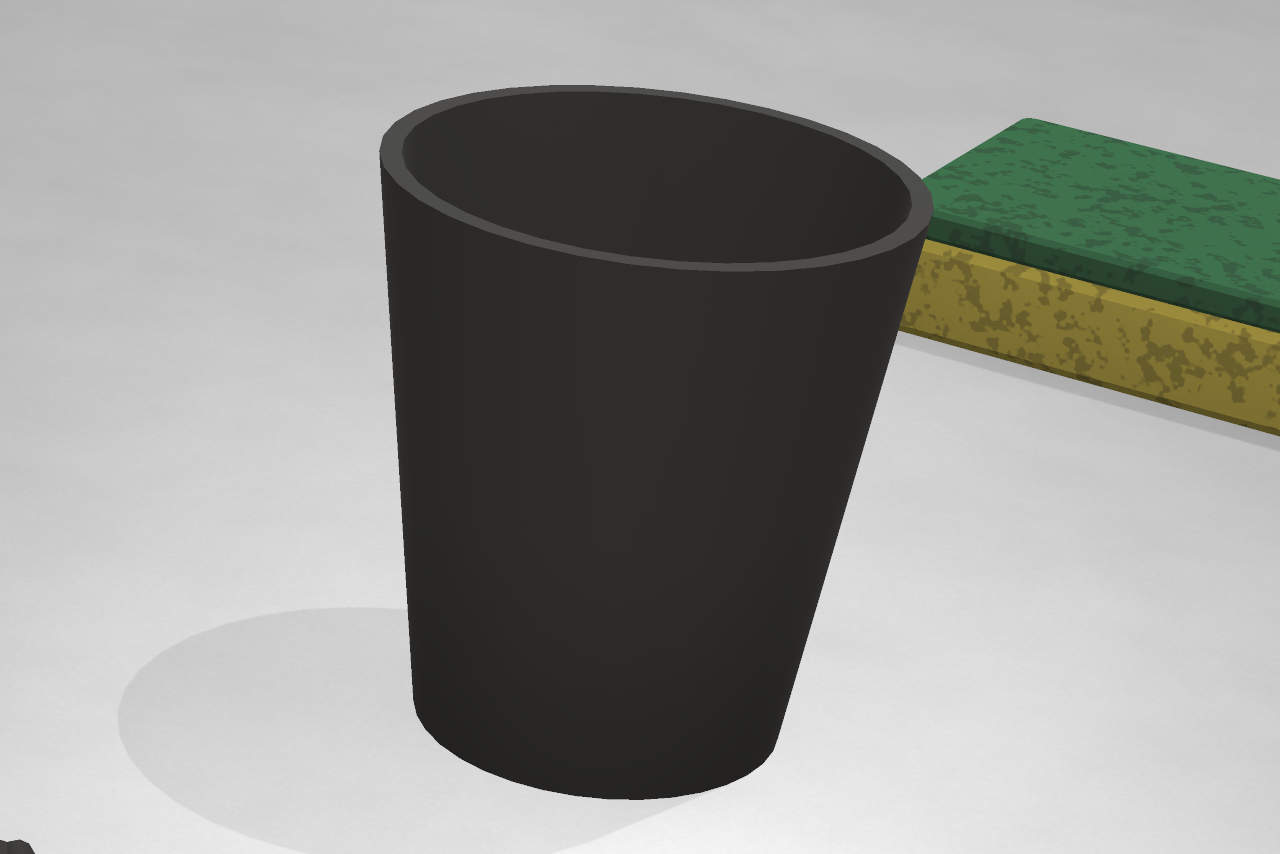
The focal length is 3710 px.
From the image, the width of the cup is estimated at 6.5 cm.
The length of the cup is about 10.3 cm.
